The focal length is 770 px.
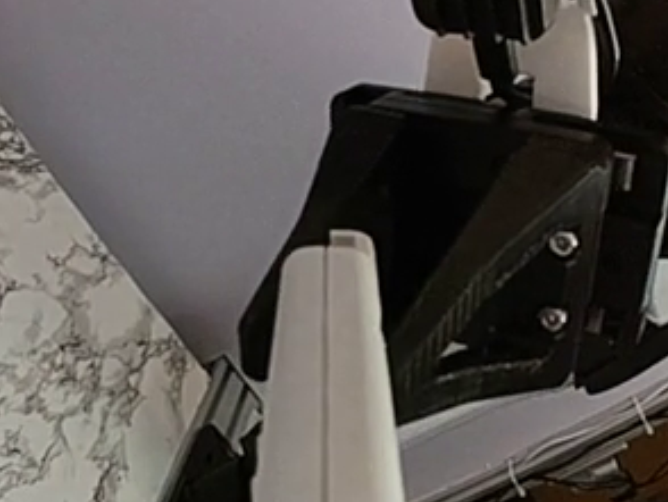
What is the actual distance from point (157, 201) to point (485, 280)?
0.633 metres

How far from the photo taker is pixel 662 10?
0.744ft

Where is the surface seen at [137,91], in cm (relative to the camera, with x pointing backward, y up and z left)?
(-71.9, 15.5, 19.0)

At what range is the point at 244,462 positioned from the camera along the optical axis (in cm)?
61.7

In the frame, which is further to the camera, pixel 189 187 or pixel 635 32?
pixel 189 187

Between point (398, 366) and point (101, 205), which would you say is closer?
point (398, 366)

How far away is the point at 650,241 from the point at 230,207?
1.930ft

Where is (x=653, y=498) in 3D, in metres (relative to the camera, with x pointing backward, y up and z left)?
(-0.876, -0.307, -0.403)

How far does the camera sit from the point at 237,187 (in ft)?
2.437

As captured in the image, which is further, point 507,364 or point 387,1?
point 387,1

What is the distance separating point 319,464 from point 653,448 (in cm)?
85.6

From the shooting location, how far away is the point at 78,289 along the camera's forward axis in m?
0.663

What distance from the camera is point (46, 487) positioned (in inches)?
19.77

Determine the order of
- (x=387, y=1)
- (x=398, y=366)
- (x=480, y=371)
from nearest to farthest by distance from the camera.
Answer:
(x=398, y=366) < (x=480, y=371) < (x=387, y=1)

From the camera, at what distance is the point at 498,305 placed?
0.626ft

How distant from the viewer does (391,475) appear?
0.266ft

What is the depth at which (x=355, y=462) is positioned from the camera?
0.264 ft

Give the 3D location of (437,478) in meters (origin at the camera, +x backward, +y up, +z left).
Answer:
(-0.852, -0.260, -0.119)

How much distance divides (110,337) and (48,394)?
116 millimetres

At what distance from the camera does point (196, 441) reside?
0.696m

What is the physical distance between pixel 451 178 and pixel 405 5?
509 millimetres

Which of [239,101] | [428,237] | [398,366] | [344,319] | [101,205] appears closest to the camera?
[344,319]

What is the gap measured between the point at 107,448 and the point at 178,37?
1.243 feet
